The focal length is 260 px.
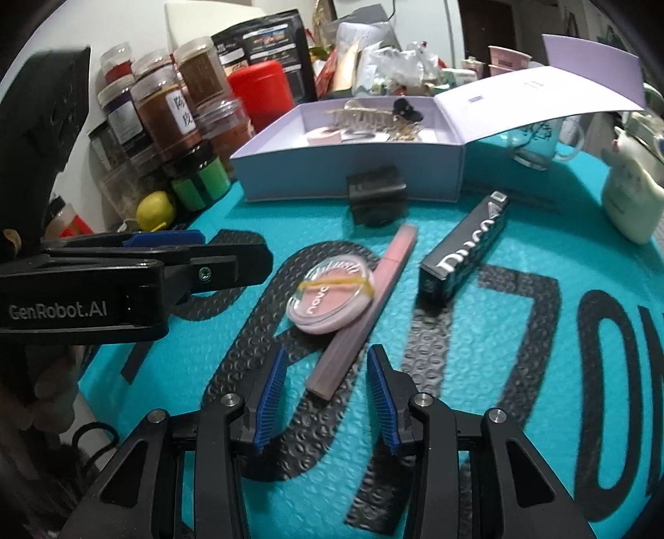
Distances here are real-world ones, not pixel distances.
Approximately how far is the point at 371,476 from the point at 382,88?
54.5cm

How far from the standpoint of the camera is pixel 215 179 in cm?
27.8

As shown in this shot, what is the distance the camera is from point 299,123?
35.9cm

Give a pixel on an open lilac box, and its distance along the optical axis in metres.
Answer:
[304, 171], 0.225 metres

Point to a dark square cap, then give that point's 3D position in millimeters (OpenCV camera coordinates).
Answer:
[376,199], at (36, -61, 178)

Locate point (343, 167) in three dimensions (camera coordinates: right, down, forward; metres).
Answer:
(0.015, -0.103, 0.211)

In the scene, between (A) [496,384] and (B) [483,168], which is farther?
(B) [483,168]

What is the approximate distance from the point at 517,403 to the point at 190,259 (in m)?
0.165

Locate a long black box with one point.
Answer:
[467,249]

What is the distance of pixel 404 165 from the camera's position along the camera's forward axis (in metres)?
0.192

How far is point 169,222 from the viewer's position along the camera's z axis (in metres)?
0.280

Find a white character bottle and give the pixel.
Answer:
(631, 199)

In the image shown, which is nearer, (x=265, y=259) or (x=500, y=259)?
(x=265, y=259)

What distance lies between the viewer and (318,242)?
0.201m

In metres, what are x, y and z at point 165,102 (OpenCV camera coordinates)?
(-0.187, -0.210, 0.196)

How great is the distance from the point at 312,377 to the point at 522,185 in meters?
0.288

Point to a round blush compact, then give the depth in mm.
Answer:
[332,297], 140 mm

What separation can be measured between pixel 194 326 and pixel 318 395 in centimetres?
10.7

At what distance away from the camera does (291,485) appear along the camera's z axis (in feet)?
0.311

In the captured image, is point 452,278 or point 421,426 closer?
point 421,426

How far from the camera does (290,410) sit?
122mm

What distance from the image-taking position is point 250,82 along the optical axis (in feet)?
0.904

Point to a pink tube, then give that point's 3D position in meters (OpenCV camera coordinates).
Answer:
[365,315], at (0.021, 0.018, 0.137)
